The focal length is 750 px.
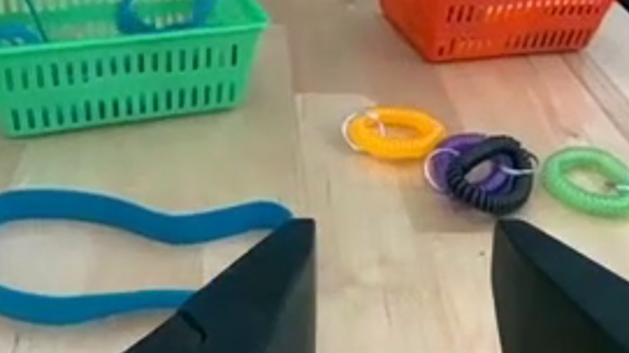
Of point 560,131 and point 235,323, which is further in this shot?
point 560,131

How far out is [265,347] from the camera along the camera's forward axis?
6.9cm

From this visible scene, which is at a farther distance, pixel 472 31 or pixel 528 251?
pixel 472 31

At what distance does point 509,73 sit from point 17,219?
34.4cm

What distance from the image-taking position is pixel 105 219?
38.3 cm

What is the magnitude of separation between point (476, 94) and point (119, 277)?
0.901 feet

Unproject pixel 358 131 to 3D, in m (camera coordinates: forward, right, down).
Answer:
(0.461, 0.027, -0.028)

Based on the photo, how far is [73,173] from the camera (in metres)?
0.422

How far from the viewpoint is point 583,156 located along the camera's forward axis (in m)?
0.434

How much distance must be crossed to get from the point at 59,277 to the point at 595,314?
313 mm

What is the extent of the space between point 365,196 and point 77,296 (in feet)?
0.538

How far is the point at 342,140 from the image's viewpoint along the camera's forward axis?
0.464 m

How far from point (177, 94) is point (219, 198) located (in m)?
0.086

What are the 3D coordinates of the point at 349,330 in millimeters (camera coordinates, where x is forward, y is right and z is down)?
(336, 15, 67)

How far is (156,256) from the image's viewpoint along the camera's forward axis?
368 mm

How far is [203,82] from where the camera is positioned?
46.1 cm

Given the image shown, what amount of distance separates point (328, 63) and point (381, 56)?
0.143 ft

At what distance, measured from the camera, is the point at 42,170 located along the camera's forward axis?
42.3 cm

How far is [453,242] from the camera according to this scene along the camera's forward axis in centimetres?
38.6

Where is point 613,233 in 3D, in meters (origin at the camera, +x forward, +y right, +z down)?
(0.389, 0.155, 0.029)

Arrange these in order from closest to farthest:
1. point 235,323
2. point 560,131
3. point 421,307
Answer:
point 235,323 → point 421,307 → point 560,131

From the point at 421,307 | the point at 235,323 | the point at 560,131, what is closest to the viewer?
the point at 235,323
